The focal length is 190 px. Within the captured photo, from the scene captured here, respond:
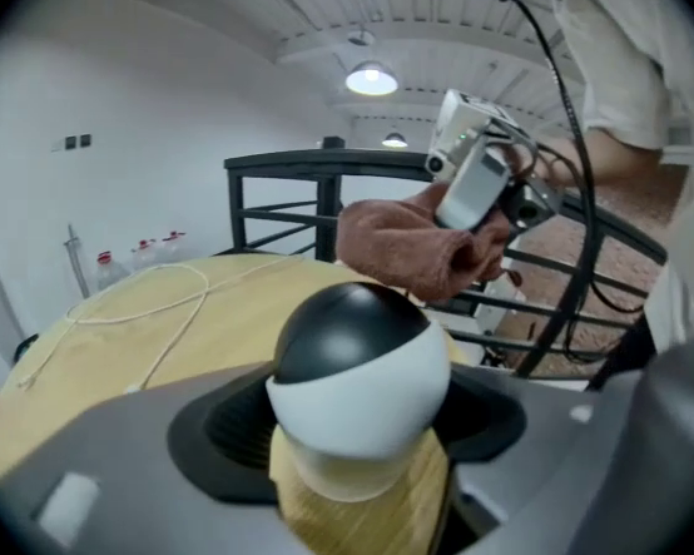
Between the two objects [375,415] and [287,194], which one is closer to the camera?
[375,415]

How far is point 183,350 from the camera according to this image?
156 millimetres

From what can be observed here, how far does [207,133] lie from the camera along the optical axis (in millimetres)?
1228

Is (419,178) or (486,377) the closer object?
(486,377)

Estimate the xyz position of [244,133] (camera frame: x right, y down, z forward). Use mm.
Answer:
(-1097, -1538, 1567)

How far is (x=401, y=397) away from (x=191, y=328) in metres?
0.239

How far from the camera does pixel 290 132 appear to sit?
6.872 feet

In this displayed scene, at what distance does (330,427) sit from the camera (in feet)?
0.207

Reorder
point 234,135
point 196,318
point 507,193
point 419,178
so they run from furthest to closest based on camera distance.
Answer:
point 234,135, point 419,178, point 196,318, point 507,193

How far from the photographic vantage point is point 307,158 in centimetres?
49.4

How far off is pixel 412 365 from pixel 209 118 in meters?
2.255

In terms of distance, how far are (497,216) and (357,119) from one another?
182.49 inches

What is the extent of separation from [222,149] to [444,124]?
2154 mm

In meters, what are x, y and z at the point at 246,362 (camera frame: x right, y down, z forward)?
(-0.097, 0.082, 0.161)

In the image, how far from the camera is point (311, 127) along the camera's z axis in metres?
2.400

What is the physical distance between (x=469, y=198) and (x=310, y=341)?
0.405 ft

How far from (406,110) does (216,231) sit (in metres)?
3.647

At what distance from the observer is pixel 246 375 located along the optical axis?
0.082m

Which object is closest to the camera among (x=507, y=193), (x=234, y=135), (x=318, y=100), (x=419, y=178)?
(x=507, y=193)

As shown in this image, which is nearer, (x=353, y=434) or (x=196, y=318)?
(x=353, y=434)

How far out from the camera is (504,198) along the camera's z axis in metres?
0.134

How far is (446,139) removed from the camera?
0.504ft

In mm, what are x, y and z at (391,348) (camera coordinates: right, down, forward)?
(17, 28, 70)
